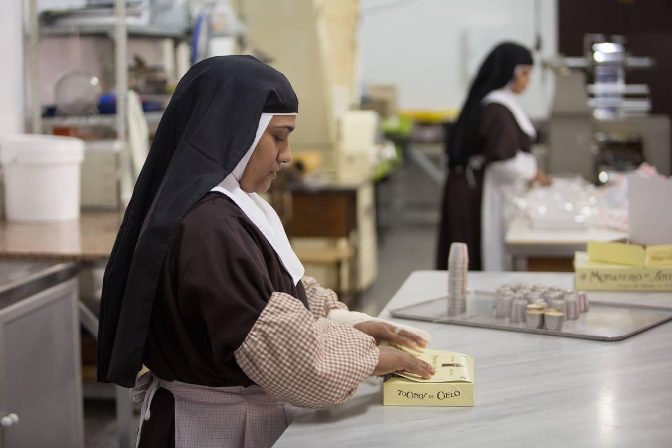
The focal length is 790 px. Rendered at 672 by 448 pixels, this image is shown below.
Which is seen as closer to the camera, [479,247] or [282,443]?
[282,443]

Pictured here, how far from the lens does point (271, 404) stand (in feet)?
4.80

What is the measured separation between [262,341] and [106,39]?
328 cm

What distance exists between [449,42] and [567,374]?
955 centimetres

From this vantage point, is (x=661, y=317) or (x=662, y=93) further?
(x=662, y=93)

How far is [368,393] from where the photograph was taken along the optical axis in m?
1.49

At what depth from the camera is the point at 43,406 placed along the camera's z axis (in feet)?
8.09

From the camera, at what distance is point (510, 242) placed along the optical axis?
9.77 feet

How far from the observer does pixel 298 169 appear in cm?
518

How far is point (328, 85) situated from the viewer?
18.1 ft

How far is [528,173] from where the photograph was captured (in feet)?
14.0

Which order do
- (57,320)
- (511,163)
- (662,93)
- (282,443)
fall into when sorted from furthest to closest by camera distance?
1. (662,93)
2. (511,163)
3. (57,320)
4. (282,443)

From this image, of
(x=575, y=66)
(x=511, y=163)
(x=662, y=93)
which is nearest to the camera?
(x=511, y=163)

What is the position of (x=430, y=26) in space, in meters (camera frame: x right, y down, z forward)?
(1.28, -2.67, 10.66)

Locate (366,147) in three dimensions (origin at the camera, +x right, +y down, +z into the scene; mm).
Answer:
(228, -567, 5816)

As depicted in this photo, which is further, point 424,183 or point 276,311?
point 424,183

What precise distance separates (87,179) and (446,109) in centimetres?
768

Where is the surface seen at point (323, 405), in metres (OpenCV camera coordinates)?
(-0.02, 0.31, 1.35)

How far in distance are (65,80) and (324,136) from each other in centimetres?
240

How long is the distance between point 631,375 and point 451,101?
31.0ft

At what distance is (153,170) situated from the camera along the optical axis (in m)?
1.45

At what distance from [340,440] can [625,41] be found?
8892 millimetres

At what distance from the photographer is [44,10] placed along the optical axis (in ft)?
12.3
